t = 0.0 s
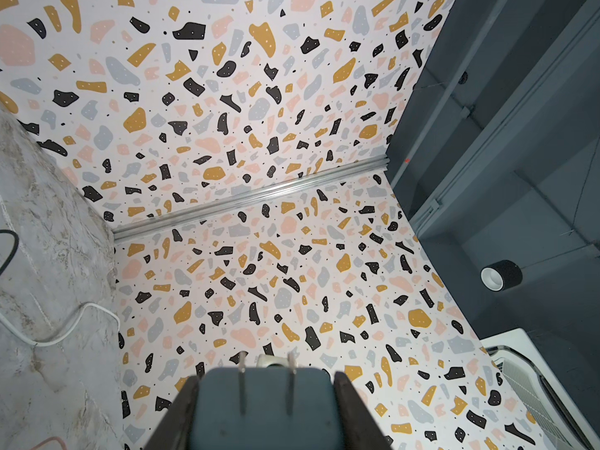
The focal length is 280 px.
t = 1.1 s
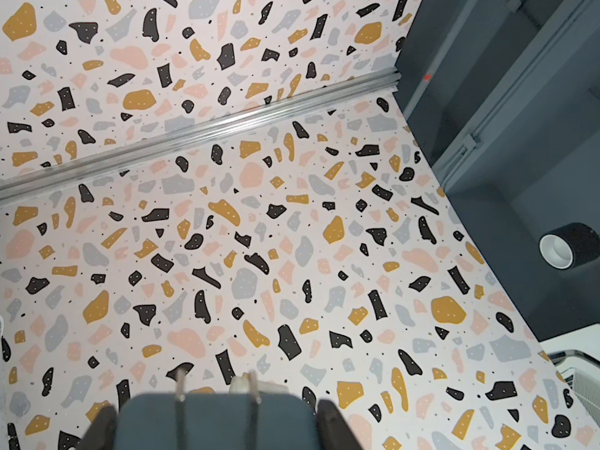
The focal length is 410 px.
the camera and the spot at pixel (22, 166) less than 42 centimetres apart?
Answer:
no
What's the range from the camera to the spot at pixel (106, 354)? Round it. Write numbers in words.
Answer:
sixty-nine centimetres
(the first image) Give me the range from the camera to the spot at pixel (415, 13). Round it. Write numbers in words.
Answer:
sixty-seven centimetres
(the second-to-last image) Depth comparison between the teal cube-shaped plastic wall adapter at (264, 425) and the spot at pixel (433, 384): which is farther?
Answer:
the spot at pixel (433, 384)
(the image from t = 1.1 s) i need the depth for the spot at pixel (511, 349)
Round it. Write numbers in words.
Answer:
ninety-two centimetres
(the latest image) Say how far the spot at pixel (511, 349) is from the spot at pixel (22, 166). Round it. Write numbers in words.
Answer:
one hundred one centimetres
